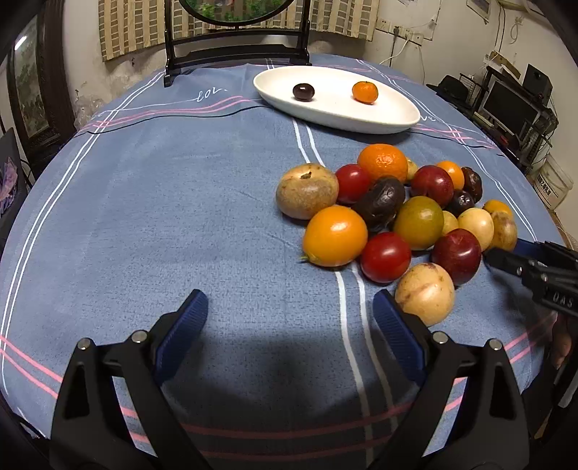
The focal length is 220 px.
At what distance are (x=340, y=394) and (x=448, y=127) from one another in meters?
0.454

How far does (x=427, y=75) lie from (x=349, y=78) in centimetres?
123.9

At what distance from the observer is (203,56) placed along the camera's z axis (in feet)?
1.303

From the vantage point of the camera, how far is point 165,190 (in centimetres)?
16.6

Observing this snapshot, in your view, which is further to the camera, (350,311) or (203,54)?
(203,54)

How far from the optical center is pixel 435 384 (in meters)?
0.042

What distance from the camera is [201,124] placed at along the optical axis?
0.235 meters

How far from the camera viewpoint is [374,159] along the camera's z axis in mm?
163

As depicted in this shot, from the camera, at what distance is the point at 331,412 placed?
79 millimetres

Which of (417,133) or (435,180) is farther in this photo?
(417,133)

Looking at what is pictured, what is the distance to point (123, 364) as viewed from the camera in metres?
0.047

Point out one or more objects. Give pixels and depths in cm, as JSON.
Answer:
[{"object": "tablecloth", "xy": [180, 202], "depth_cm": 16.0}]

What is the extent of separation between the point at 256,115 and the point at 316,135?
81mm

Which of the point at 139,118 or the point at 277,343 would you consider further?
the point at 139,118

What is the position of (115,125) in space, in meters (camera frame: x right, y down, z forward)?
(-0.265, -0.159, 0.235)

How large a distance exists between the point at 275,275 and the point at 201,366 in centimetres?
6.8

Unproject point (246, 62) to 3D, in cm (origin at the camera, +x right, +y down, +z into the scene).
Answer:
(-11.4, -44.8, 46.6)

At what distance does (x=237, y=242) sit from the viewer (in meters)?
0.142
